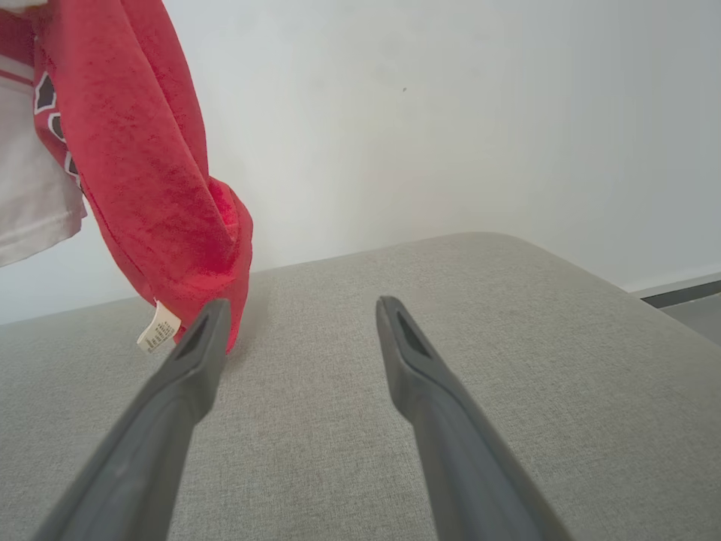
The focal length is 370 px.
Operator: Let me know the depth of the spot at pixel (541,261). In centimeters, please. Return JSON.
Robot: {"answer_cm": 46.6}
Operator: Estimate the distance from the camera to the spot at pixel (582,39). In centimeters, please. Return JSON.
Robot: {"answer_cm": 63.6}
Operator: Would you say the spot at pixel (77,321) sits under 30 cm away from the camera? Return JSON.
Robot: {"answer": false}
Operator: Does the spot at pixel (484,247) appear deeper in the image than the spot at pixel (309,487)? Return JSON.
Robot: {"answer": true}
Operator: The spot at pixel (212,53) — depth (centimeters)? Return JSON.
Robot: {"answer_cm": 54.6}
